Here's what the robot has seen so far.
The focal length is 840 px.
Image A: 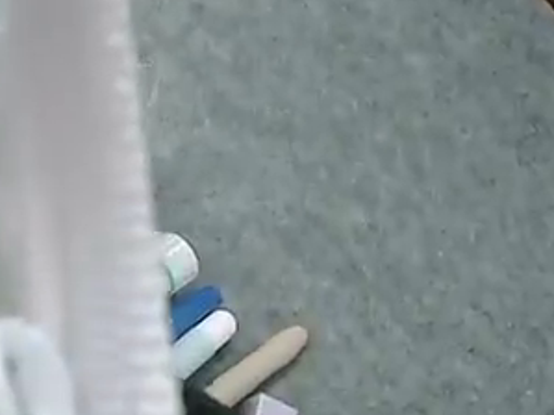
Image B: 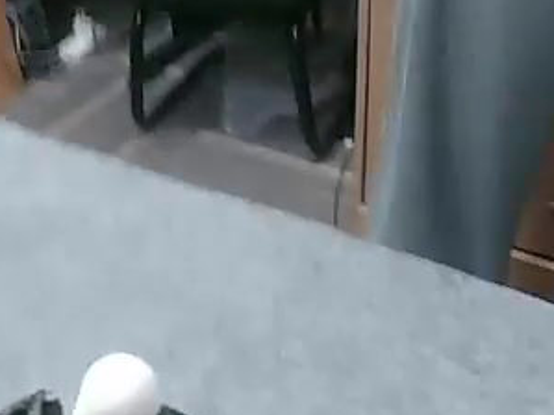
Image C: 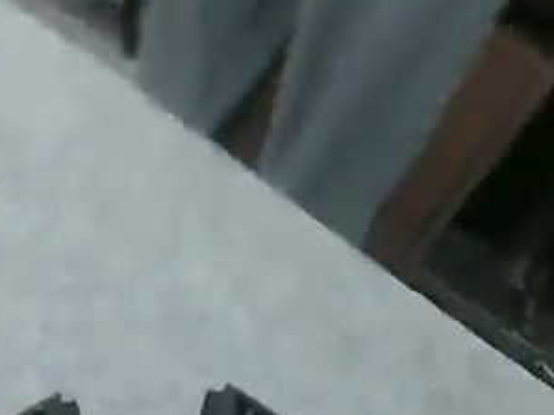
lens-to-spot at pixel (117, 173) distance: 51.1 cm
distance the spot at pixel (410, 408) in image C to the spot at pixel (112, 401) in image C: 16.8 cm
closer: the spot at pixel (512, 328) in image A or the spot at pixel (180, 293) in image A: The spot at pixel (180, 293) in image A
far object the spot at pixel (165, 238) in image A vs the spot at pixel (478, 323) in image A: The spot at pixel (478, 323) in image A
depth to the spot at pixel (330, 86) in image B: 196.5 cm
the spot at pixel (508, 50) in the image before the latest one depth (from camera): 71.2 cm
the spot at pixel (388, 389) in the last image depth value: 47.4 cm
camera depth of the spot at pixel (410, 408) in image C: 47.1 cm
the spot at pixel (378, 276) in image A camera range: 35.3 cm
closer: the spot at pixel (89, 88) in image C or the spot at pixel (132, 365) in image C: The spot at pixel (132, 365) in image C
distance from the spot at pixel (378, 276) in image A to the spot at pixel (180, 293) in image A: 9.2 cm
